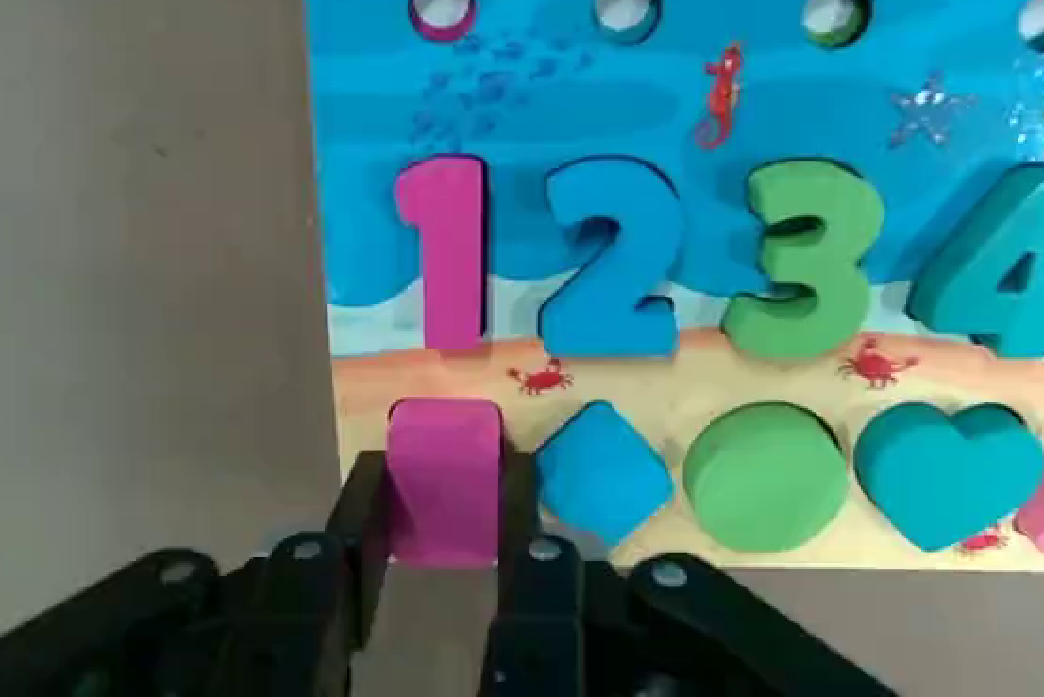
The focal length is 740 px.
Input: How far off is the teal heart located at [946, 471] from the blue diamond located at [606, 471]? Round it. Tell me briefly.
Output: Best guess: 0.07 meters.
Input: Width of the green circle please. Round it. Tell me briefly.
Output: Looks like 0.03 meters.
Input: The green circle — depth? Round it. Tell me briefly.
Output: Around 0.15 meters.
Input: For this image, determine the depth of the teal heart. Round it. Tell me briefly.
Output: 0.15 meters or so.
